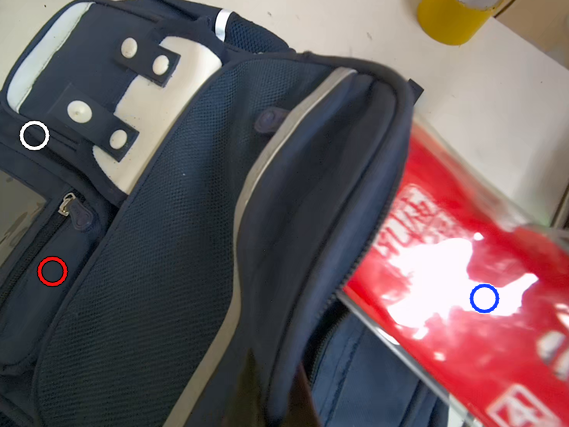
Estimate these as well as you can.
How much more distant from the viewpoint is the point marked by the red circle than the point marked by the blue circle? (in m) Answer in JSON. {"result_m": 0.050}
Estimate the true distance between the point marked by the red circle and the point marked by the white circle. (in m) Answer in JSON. {"result_m": 0.098}
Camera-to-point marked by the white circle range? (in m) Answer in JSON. {"result_m": 0.183}
